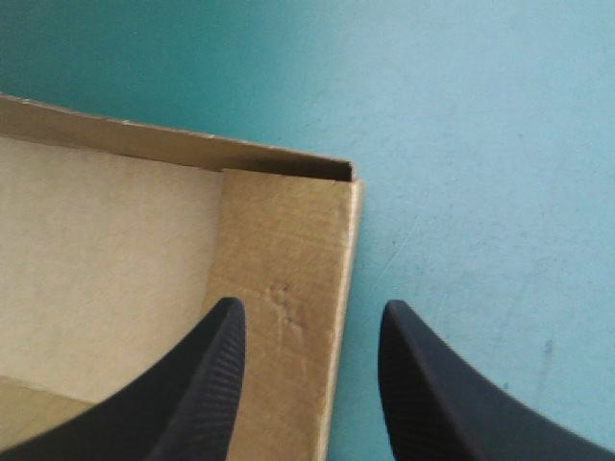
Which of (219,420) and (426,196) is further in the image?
(426,196)

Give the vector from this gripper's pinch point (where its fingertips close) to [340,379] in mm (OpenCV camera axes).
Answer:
(22, 83, 198)

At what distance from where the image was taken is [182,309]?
13.02 inches

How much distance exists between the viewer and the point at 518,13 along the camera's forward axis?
0.345 m

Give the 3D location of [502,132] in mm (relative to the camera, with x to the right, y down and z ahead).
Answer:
(137, -53, 334)

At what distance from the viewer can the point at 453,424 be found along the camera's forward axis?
0.069 m

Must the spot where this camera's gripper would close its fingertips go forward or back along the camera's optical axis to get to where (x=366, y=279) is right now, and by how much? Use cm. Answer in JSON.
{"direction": "forward", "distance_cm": 20.6}

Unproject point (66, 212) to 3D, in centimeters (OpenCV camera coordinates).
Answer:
(-17.5, 0.3, 35.0)

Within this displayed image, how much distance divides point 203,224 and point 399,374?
25.7cm

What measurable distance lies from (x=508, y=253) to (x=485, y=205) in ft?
0.117

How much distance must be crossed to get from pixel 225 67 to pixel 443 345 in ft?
1.017

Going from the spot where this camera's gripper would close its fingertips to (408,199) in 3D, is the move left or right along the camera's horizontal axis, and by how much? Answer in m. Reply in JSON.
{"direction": "right", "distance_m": 0.070}

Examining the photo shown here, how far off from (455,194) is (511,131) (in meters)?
0.059

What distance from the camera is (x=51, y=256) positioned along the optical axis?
0.346m

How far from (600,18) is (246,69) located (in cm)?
25.6

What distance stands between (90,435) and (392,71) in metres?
0.325

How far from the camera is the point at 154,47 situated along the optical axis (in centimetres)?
37.1

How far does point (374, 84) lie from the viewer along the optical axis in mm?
346

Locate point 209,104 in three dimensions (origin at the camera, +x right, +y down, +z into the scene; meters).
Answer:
(-0.072, -0.078, 0.358)

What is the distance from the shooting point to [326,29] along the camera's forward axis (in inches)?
14.01

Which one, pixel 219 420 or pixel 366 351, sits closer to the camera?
pixel 219 420

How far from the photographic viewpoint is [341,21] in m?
0.356

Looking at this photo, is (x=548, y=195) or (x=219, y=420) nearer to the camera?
(x=219, y=420)

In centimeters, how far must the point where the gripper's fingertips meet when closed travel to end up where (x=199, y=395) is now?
4.8

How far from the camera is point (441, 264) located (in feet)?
1.068
